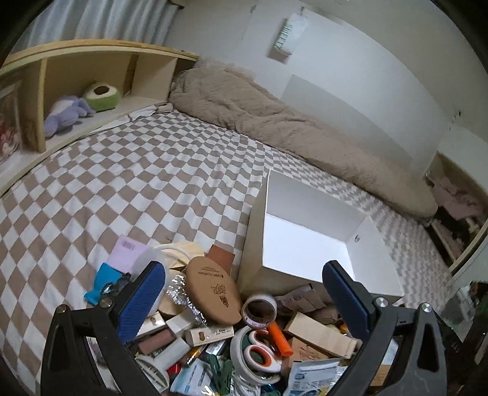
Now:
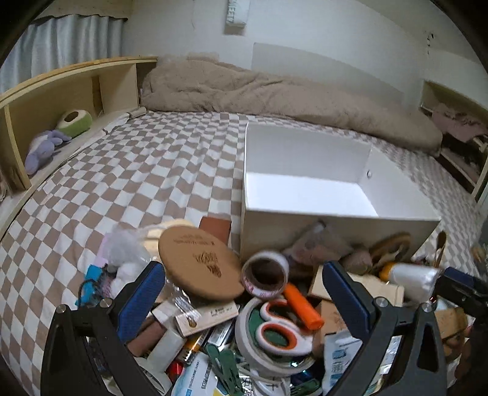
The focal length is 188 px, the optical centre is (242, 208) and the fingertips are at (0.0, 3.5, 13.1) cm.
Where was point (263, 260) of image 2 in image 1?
[259, 300]
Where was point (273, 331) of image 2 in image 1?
[255, 352]
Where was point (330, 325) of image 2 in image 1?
[296, 356]
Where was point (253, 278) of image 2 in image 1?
[247, 310]
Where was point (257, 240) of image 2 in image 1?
[260, 285]
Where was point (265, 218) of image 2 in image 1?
[270, 273]
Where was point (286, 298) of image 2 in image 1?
[268, 330]
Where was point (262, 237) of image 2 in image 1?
[264, 284]
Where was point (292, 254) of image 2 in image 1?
[282, 300]
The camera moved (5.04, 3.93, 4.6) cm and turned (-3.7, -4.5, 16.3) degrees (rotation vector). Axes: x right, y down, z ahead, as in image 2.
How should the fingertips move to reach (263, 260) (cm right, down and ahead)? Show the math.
Same point in image 1: (259, 300)
Lens distortion: too large to triangulate
Depth by eye ~ 18.8 cm
Right of the camera ~ 2.2 cm
Down from the camera ~ 5.4 cm
From the fingertips = (right, down, depth) - fingertips = (2.2, 5.4, 18.8) - (0.0, 3.5, 13.1) = (2.2, 1.9, 5.7) cm
Would the fingertips close on that exact spot? no
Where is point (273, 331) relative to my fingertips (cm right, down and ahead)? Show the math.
Same point in image 1: (255, 352)
Lens distortion: too large to triangulate
Depth by eye ~ 14.5 cm
Right of the camera ~ 2.9 cm
Down from the camera ~ 11.3 cm
From the fingertips = (right, down, depth) - fingertips = (2.9, 11.3, 14.5) - (0.0, 3.5, 13.1) = (2.9, 7.8, 1.4) cm
Would the fingertips close on that exact spot? no
